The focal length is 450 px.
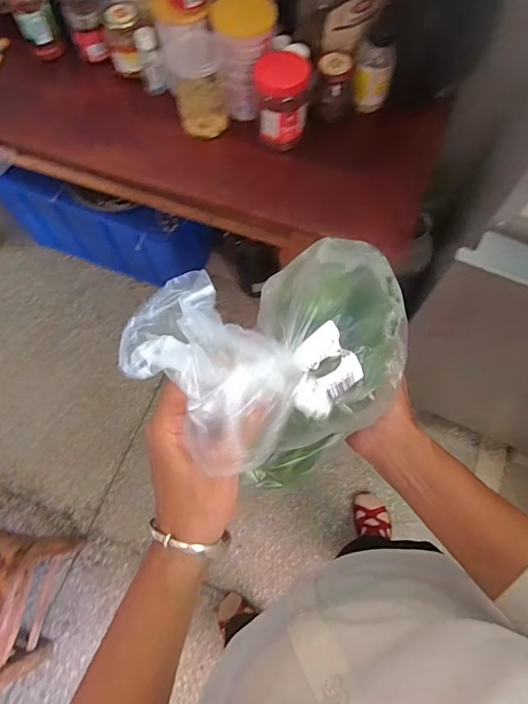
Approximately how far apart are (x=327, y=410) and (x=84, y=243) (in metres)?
1.25

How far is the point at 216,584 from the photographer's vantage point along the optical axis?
1.14m

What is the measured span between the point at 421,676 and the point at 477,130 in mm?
1053

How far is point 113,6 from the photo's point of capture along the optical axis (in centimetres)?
79.8

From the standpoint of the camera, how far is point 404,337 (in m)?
0.35

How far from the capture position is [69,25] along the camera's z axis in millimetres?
853

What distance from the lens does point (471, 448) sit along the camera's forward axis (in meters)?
1.22

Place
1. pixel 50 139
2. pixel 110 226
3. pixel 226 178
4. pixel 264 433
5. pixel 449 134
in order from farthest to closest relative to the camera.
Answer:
pixel 110 226 > pixel 449 134 > pixel 50 139 > pixel 226 178 > pixel 264 433

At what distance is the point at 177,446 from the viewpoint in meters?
0.28

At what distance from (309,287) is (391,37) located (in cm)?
69.3

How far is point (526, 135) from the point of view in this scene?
34.21 inches

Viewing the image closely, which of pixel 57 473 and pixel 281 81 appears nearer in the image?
pixel 281 81

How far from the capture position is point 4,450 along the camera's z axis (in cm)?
126.2

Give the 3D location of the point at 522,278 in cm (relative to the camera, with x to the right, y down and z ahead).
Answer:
(34.5, -9.8, 60.3)

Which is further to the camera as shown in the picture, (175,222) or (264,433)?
(175,222)

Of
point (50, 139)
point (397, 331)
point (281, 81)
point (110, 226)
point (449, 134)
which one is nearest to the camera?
point (397, 331)

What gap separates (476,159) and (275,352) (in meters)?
0.96

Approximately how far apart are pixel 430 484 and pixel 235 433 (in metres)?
0.19

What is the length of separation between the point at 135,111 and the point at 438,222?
2.531 ft

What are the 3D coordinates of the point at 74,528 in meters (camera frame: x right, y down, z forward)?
(-0.493, 0.459, 1.175)

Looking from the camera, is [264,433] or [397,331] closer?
[264,433]

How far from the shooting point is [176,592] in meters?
0.27

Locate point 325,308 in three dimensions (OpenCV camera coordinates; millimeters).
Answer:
(40, -29, 295)
